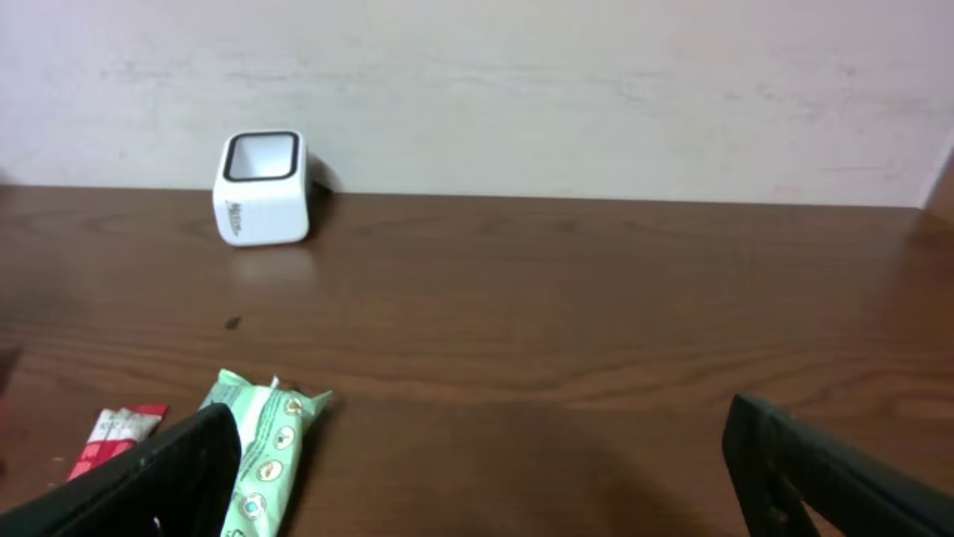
The remaining forward travel before the fingers are even with the packet at <276, 412> is 141 millimetres.
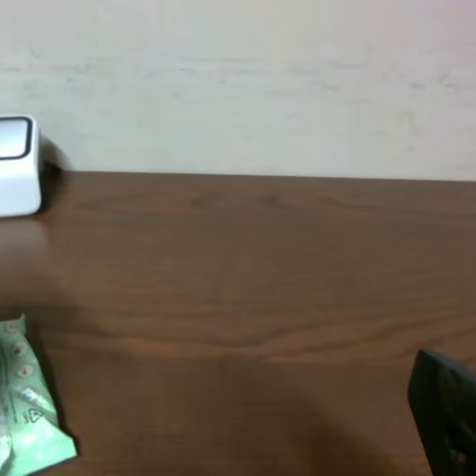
The remaining forward travel before the fingers are even with the pale green packet at <21, 444> is 95 millimetres.
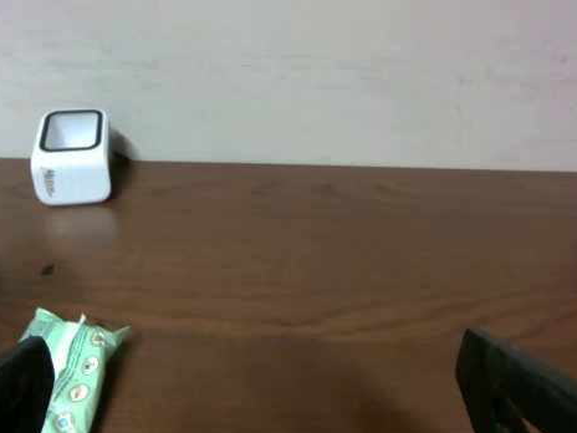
The remaining forward travel before the fingers are even with the pale green packet at <83, 344> is 134 millimetres.
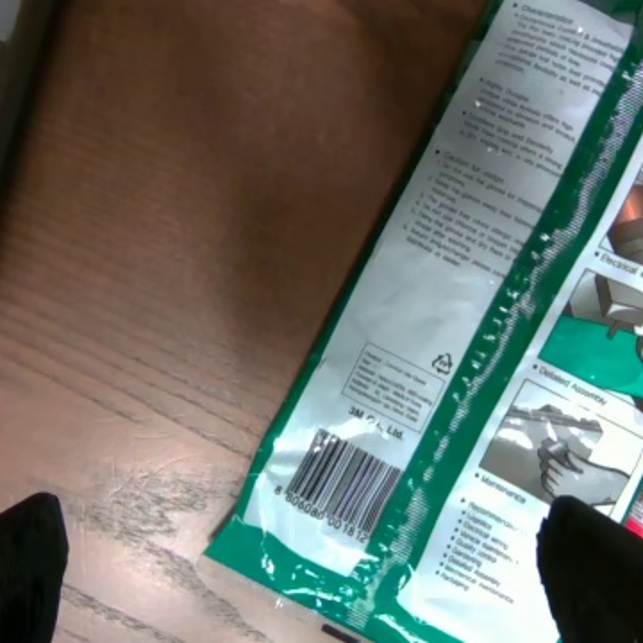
The remaining forward travel before the fingers are even with the packet at <558, 252> is 136 millimetres.
